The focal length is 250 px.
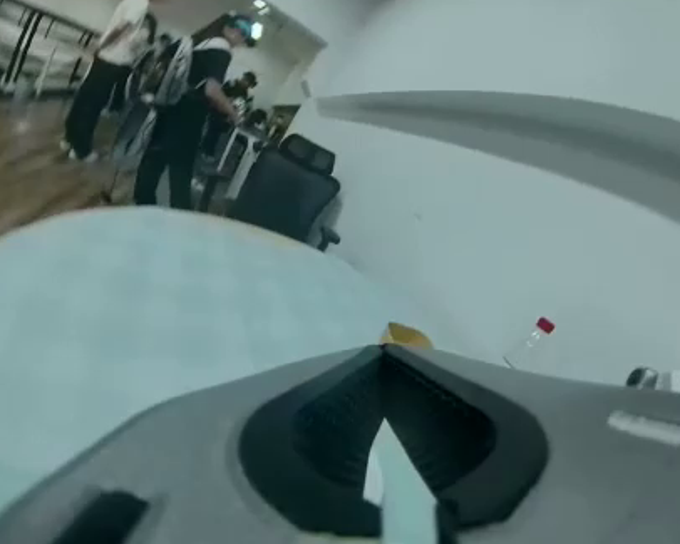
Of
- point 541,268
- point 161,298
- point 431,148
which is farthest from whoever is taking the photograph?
point 431,148

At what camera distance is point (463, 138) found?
87.7cm

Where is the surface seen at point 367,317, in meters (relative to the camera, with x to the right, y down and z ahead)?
(0.065, 0.110, 0.611)

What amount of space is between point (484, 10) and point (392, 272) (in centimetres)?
134.4

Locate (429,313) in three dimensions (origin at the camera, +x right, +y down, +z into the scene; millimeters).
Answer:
(291, 144, 805)

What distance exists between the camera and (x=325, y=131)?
2.196m

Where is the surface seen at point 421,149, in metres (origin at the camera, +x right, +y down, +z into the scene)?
(0.385, -0.584, 1.075)

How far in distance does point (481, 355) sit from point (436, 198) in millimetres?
613

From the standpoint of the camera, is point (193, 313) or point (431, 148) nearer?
point (193, 313)

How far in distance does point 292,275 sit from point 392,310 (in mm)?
298

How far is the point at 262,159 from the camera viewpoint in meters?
1.372

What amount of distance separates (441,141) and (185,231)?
41.37 inches

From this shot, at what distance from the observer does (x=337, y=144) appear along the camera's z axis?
1888 mm

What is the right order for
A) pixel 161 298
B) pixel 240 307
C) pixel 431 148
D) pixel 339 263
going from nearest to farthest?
pixel 161 298, pixel 240 307, pixel 339 263, pixel 431 148

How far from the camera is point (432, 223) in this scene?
923mm

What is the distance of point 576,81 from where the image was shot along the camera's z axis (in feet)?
1.227

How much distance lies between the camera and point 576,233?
49.2cm

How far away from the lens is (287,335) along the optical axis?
0.435m

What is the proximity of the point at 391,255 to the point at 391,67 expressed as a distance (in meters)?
1.198

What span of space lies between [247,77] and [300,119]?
1.629 m

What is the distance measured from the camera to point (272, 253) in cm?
65.0

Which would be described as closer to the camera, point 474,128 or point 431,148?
point 474,128

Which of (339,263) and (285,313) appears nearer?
(285,313)
